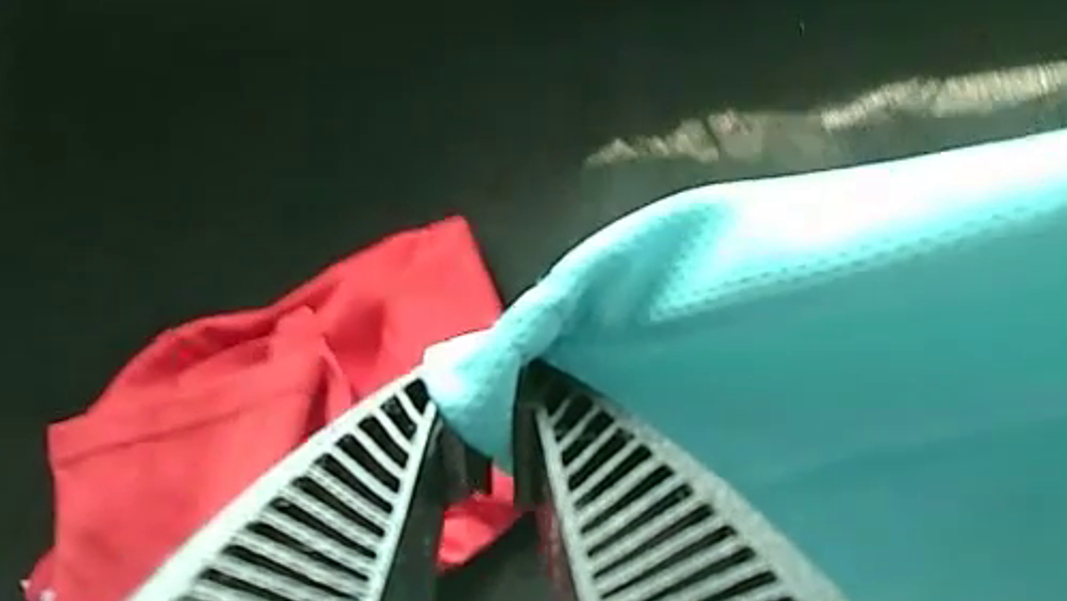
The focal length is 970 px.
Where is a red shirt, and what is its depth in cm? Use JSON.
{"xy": [264, 409], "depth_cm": 42.3}
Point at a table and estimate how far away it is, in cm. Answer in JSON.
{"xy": [542, 24], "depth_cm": 51.9}
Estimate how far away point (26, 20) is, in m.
0.668
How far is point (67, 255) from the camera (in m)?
0.543
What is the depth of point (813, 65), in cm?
45.3
